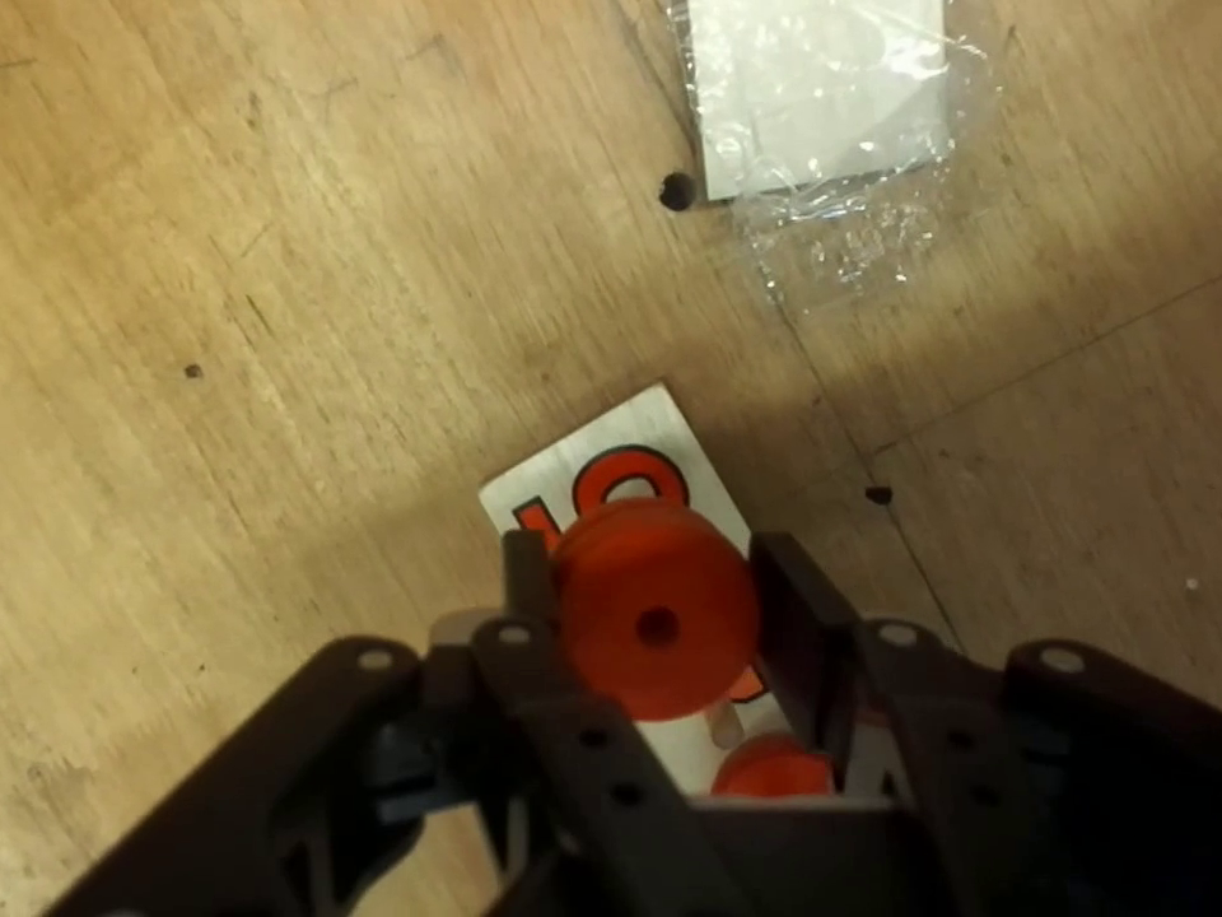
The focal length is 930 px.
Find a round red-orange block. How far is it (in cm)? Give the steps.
Location: (657, 590)
Edges: (644, 498), (673, 719)
Size in pixels = √((673 - 644)² + (719 - 498)²) = 223 px
Actual size ≈ 4.0 cm
Depth = focal length · actual size / size in pixels = 930 · 4.0 / 223 = 16.7 cm
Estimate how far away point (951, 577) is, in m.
0.234
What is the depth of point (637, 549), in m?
0.163
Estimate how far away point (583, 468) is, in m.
0.238
